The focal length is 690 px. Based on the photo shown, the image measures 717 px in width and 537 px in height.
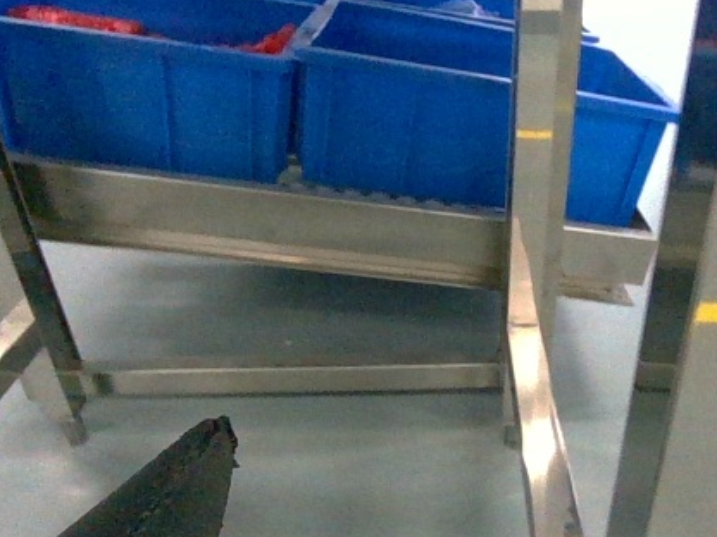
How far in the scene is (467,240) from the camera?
0.86m

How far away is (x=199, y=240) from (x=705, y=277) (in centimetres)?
77.3

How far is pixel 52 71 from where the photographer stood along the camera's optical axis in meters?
0.85

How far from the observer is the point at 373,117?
846 millimetres

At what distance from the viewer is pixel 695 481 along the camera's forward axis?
0.21 m

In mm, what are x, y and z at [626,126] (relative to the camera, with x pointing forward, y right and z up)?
(816, 329, 176)

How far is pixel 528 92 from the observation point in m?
0.65

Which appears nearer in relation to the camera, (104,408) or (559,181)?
(559,181)

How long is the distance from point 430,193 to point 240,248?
0.25 meters

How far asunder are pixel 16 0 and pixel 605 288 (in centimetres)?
95.1

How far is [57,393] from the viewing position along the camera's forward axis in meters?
0.88

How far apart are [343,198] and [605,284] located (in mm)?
357

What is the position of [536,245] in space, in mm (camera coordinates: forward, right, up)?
(716, 189, 25)

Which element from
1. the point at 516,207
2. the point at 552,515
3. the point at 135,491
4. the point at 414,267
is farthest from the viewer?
the point at 414,267

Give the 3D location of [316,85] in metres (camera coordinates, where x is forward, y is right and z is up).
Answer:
(0.829, -0.048, 0.217)

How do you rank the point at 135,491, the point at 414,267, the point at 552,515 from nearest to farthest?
1. the point at 135,491
2. the point at 552,515
3. the point at 414,267

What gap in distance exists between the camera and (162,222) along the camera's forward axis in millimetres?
885

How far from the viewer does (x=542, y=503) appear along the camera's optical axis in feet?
1.80

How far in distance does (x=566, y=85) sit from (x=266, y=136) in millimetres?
377

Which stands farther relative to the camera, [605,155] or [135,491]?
[605,155]

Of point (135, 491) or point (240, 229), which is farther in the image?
point (240, 229)

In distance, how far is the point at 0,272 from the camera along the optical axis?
80.2 centimetres

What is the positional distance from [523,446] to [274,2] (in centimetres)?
80.3
